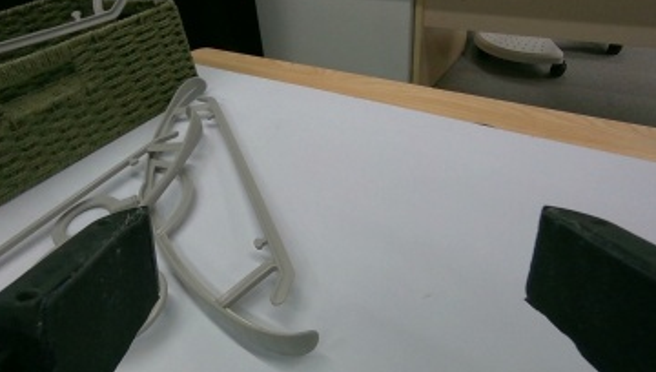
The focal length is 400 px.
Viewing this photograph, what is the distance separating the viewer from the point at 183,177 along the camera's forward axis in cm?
38.8

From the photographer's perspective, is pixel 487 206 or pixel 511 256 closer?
pixel 511 256

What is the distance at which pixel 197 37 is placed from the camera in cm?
154.9

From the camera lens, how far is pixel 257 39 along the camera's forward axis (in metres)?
1.56

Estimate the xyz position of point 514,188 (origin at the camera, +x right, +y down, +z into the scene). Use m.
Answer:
(0.156, 0.002, 0.341)

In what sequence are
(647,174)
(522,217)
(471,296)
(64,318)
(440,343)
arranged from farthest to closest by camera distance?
1. (647,174)
2. (522,217)
3. (471,296)
4. (440,343)
5. (64,318)

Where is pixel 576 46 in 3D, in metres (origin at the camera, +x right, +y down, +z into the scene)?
(1.133, -0.637, 1.879)

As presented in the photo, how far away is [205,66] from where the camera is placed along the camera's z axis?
616 mm

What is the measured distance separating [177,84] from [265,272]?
34.5cm

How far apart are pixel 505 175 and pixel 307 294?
0.20 m

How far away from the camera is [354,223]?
32.7 centimetres

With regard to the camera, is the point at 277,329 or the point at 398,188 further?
the point at 398,188

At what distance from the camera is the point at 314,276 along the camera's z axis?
0.29 meters

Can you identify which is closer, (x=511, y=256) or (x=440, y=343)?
(x=440, y=343)

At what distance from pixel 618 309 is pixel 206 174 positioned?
370mm

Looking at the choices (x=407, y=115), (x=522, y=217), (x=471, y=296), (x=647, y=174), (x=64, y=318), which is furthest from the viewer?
(x=407, y=115)

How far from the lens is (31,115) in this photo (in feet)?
1.27

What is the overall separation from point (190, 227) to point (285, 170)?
4.18 inches

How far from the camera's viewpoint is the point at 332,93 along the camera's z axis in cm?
50.4

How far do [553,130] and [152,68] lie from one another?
464 mm

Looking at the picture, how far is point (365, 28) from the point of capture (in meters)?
1.54

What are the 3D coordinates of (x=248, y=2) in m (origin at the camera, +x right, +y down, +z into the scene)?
(-0.295, -0.679, 1.463)

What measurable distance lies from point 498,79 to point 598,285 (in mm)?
1836
